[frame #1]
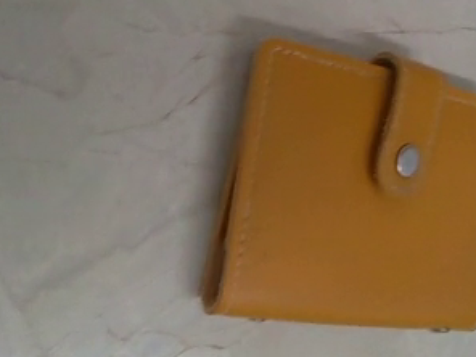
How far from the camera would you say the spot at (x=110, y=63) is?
~15.7 cm

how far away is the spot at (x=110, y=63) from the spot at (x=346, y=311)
~9.8 cm

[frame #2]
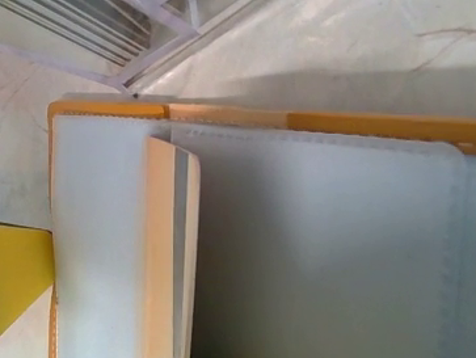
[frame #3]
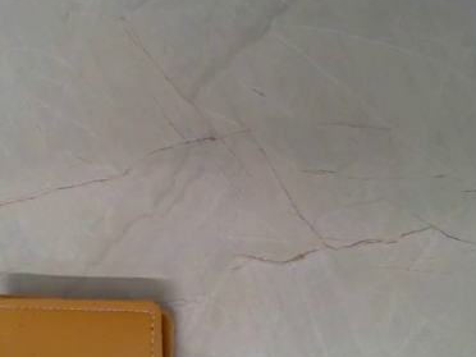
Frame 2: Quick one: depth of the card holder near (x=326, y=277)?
~8.4 cm

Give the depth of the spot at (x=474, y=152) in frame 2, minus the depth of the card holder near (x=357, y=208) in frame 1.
-11.5 cm

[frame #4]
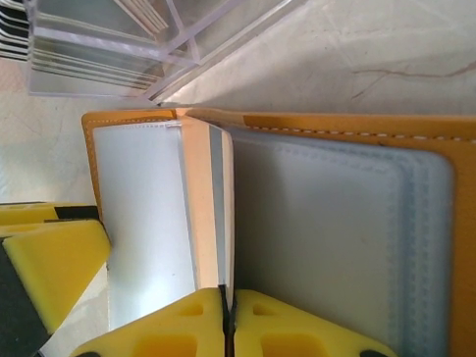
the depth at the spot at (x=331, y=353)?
~6.4 cm

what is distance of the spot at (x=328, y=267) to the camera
~8.0 cm

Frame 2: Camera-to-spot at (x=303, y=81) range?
~9.5 cm

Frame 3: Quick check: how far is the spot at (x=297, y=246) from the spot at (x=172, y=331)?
~5.7 cm

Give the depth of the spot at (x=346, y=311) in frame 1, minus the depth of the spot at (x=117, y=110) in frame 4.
4.8 cm

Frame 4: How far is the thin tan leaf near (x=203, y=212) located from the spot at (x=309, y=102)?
~4.9 cm

